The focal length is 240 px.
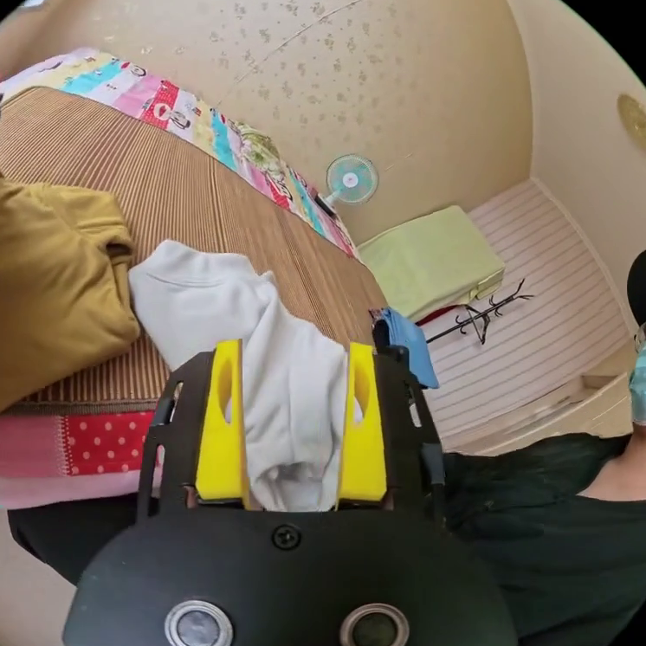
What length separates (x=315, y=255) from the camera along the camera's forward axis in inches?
38.84

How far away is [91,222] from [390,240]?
2503 mm

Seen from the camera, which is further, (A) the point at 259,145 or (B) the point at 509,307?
(B) the point at 509,307

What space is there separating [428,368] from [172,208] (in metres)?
1.053

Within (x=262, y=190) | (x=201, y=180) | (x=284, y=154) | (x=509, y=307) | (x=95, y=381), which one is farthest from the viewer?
(x=509, y=307)

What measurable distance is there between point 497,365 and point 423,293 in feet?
3.502

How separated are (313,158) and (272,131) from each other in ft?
1.166

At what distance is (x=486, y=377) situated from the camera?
2.142 m

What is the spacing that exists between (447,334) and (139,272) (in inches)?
103.96

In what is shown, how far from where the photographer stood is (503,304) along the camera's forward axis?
2052mm

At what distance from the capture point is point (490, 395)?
208.9cm

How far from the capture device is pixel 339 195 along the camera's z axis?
1.570 m

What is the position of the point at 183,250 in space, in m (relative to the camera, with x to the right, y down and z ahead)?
(-0.185, -0.101, 0.288)

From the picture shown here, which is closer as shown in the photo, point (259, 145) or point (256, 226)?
point (256, 226)

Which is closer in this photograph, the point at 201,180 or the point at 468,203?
the point at 201,180

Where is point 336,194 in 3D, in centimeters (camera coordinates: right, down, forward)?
(10.7, -88.4, 157.2)

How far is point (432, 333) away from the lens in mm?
2461

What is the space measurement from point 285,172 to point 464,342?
7.286 feet

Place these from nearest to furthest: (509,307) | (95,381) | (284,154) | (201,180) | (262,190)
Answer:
(95,381)
(201,180)
(262,190)
(284,154)
(509,307)

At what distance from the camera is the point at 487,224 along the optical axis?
2.314 m

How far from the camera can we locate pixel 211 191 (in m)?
0.586

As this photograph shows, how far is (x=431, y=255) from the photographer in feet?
7.264

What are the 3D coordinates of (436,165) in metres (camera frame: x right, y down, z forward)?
(1.000, -1.365, 1.781)
